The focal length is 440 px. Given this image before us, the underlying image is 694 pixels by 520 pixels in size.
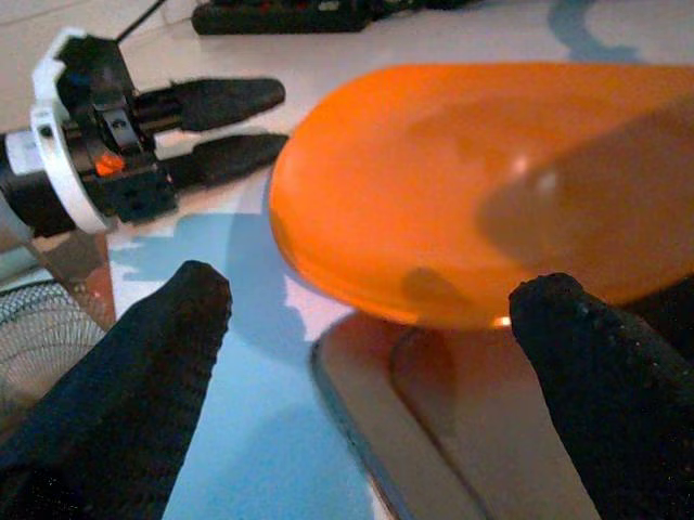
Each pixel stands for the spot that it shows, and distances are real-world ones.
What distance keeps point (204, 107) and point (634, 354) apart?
21.4 cm

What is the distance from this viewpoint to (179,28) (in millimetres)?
599

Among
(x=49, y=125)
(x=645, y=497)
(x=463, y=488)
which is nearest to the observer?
(x=645, y=497)

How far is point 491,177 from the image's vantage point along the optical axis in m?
0.213

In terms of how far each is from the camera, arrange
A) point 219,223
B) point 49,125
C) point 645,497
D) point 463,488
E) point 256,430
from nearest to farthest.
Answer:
point 645,497, point 463,488, point 256,430, point 49,125, point 219,223

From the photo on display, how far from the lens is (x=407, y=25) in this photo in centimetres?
43.4

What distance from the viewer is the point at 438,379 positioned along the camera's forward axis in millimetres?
147

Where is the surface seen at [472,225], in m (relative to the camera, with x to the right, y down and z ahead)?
(0.055, -0.012, 0.191)

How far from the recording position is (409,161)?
23.8 cm

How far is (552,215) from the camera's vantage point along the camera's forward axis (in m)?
0.186

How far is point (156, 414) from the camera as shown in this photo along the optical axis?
0.067 m

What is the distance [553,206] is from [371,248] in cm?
8.3

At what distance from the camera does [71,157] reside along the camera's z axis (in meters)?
0.204

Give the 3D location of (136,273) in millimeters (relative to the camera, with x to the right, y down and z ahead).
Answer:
(-114, 11, 232)

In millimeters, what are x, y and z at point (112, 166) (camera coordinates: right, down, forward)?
(-113, -42, 207)

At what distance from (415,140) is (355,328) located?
0.132m

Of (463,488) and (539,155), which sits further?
(539,155)

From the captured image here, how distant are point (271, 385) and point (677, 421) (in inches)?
5.21

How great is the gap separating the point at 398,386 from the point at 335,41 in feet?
1.294

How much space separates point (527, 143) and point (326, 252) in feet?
0.404

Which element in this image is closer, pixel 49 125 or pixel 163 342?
pixel 163 342

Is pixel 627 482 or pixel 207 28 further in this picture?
pixel 207 28

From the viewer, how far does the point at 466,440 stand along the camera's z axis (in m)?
0.131
